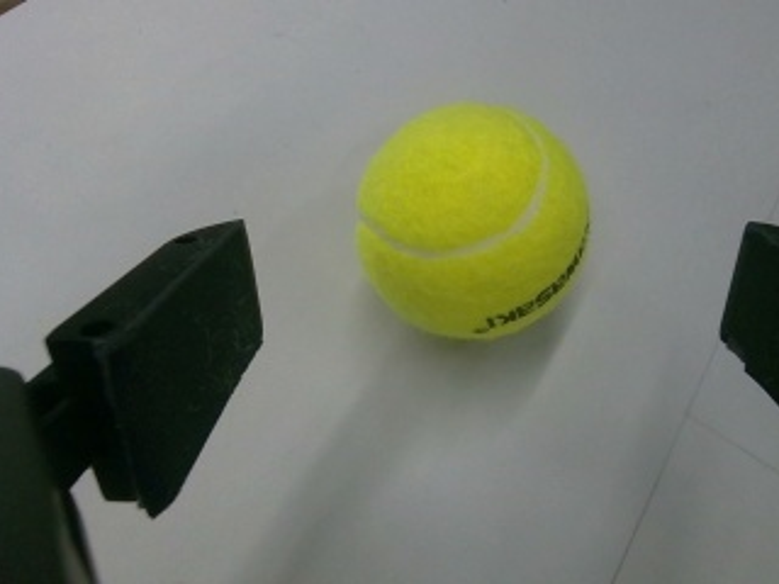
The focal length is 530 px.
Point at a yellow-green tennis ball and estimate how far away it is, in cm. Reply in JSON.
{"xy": [473, 208], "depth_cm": 12.1}
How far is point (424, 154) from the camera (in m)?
0.126
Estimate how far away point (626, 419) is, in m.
0.167
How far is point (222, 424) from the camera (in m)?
0.151
